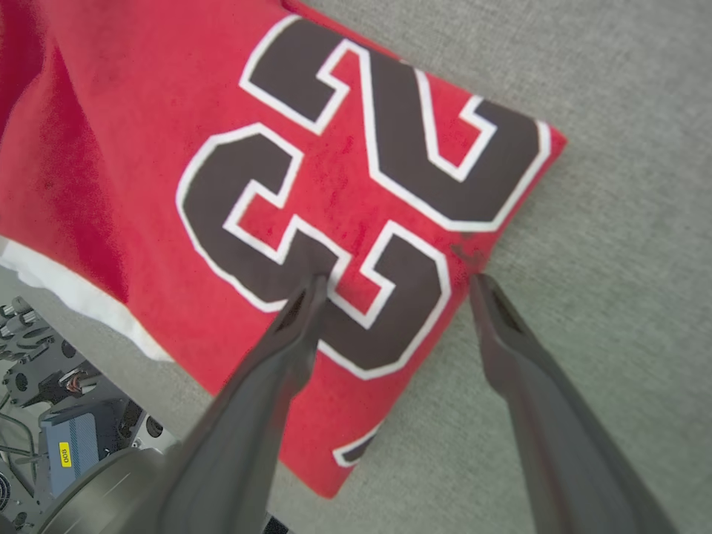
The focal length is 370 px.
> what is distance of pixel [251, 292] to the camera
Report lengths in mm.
113 millimeters
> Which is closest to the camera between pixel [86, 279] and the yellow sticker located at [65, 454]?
pixel [86, 279]
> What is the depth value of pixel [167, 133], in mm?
125 millimeters
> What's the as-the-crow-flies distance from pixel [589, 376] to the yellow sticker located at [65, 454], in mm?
633 millimeters
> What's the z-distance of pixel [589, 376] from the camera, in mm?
111 millimeters
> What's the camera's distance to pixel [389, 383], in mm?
109 millimeters
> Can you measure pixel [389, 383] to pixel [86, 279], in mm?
125 millimeters
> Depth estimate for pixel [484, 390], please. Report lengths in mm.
123 millimeters
